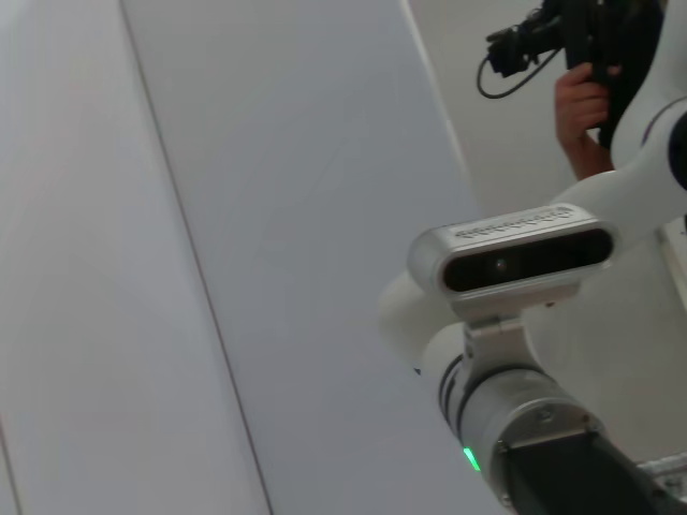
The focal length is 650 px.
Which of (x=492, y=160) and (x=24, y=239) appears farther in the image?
(x=492, y=160)

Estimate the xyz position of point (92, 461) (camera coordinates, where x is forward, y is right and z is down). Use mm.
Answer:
(628, -231, 192)

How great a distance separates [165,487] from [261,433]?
0.680 ft

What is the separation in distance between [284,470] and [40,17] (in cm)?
65.1

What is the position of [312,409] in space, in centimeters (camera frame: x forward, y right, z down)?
(88.1, -3.1, 20.0)

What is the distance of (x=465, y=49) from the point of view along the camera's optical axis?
1886 millimetres

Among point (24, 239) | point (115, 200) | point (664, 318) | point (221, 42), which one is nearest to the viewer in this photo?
point (24, 239)

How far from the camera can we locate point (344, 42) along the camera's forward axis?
0.89 metres

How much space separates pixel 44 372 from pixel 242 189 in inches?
15.68

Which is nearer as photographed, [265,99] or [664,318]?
[265,99]

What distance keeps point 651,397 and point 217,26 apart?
1401 millimetres

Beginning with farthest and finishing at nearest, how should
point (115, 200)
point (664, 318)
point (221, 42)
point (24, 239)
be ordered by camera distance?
point (664, 318), point (221, 42), point (115, 200), point (24, 239)

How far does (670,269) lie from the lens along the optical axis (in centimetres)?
168.1

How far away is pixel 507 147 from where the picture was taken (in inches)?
72.52

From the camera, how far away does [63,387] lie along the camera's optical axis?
2.051ft

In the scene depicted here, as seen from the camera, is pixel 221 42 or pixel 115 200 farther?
pixel 221 42

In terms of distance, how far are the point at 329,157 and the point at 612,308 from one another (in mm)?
1132

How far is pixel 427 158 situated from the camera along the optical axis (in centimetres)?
85.1

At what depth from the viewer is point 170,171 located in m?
0.96

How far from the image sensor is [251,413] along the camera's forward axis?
2.975 ft

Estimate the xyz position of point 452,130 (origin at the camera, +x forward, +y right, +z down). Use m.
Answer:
(0.860, 0.152, -0.171)

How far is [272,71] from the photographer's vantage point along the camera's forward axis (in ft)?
2.99

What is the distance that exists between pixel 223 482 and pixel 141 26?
65.5cm
